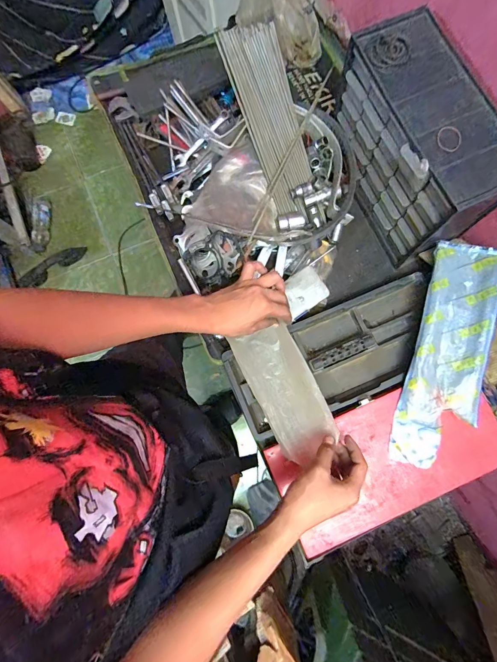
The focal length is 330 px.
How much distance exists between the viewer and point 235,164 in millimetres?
562

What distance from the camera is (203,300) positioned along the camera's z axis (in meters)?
0.47

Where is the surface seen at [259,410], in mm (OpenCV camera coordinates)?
(20, 138, 572)

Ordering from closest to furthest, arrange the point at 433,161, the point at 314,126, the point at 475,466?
the point at 433,161, the point at 475,466, the point at 314,126

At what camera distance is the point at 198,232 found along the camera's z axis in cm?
60.3

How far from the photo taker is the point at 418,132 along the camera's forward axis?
0.42 meters

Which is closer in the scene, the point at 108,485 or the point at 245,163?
the point at 108,485

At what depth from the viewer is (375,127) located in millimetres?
480

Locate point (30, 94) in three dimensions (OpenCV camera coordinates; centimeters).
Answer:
(-97.4, -106.5, 148.7)

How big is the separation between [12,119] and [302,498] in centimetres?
192.5

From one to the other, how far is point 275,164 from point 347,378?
0.40 meters

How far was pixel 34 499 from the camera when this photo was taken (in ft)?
0.77

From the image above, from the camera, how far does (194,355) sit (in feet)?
4.44

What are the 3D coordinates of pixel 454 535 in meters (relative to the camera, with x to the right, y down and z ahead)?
(0.752, 0.745, 1.166)

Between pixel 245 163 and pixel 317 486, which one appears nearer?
pixel 317 486

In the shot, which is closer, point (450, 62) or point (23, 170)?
point (450, 62)

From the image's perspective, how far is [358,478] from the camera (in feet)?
1.41

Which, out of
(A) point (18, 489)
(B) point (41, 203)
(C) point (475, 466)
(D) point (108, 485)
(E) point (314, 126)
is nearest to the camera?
(A) point (18, 489)

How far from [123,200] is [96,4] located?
2.467ft

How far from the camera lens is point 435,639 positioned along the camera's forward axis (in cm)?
100.6

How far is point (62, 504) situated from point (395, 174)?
56.6 cm

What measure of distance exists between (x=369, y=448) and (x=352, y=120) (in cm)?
54.3

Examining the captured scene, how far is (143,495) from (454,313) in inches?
20.11
